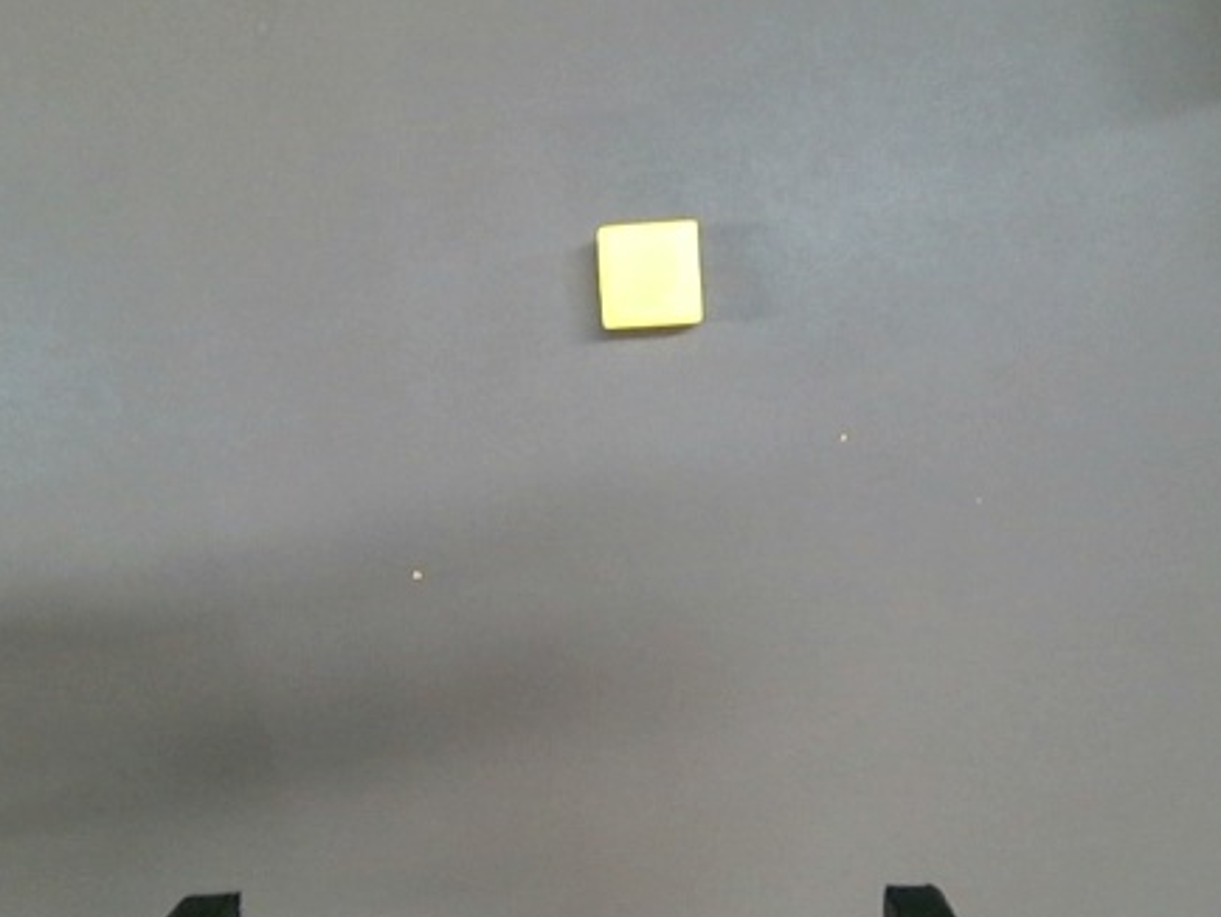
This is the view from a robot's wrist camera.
1. Set the gripper width for the yellow block: how wide is it, in millimetres?
49 mm.
2. At what distance from the camera does the yellow block appear, in millimetres?
538 mm.
